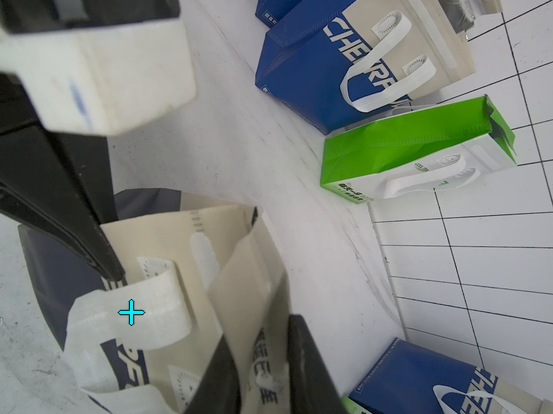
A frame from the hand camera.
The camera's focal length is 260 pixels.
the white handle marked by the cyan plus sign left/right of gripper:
left
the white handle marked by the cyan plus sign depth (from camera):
5.1 inches
